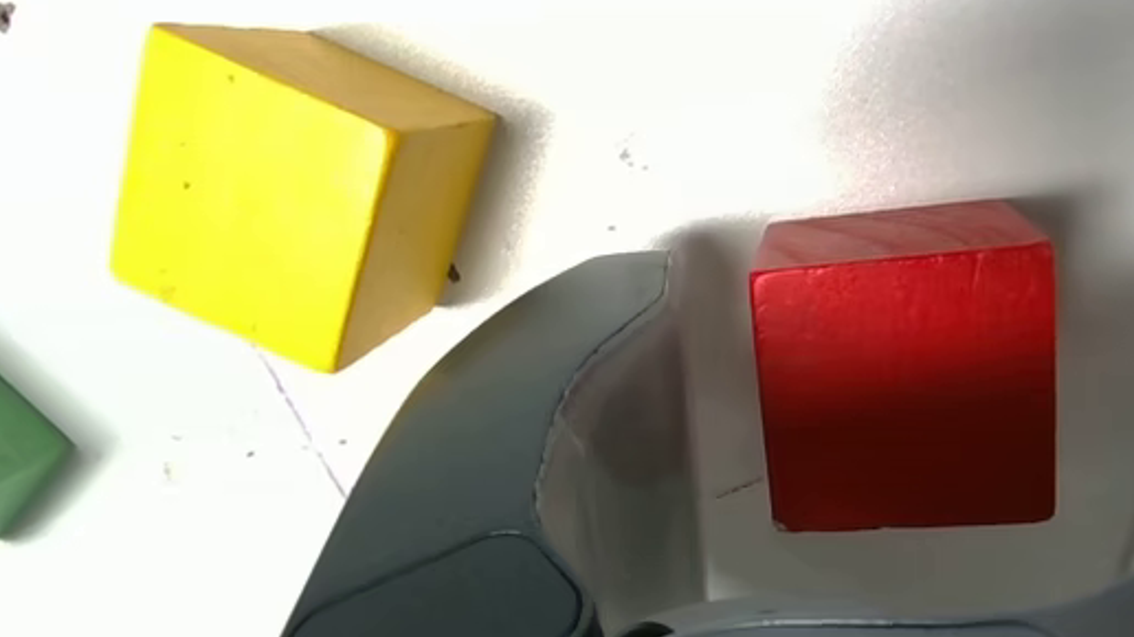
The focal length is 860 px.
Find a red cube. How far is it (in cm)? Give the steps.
Location: (906, 367)
Edge pixels: (756, 374), (1054, 360)
Size in pixels = √((1054 − 756)² + (374 − 360)²) = 298 px
Physical size ≈ 3.9 cm
Depth = focal length × physical size ÷ size in pixels = 860 × 3.9 ÷ 298 = 11.3 cm
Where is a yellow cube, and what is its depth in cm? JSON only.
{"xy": [286, 190], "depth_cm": 12.3}
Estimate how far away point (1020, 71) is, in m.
0.14
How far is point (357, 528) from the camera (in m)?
0.08
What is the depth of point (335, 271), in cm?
12.5
